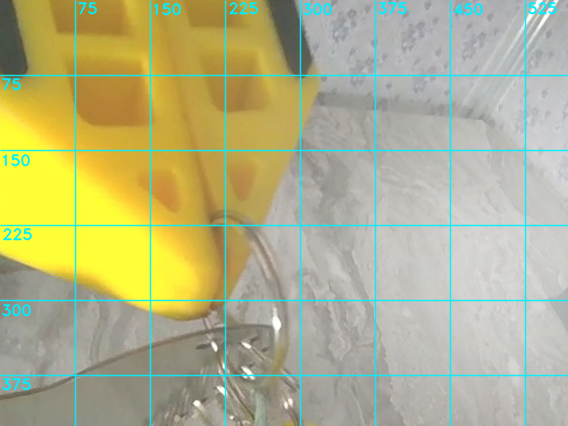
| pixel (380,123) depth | 786 mm |
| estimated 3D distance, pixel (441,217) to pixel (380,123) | 194 mm |
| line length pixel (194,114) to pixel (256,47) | 17 mm |
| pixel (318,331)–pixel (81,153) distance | 425 mm |
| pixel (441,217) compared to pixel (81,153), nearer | pixel (81,153) |
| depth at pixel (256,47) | 83 mm |
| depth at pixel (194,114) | 74 mm |
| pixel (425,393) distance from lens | 454 mm |
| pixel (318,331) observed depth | 470 mm |
